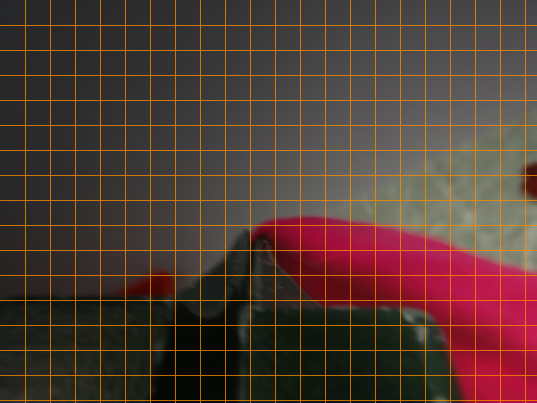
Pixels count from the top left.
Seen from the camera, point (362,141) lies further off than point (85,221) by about 9.8 centimetres.
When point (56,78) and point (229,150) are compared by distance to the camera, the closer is point (56,78).
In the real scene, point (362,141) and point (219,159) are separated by 26.3 centimetres, point to point.
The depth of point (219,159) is 51.3 centimetres.
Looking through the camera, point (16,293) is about 53.3 centimetres away.
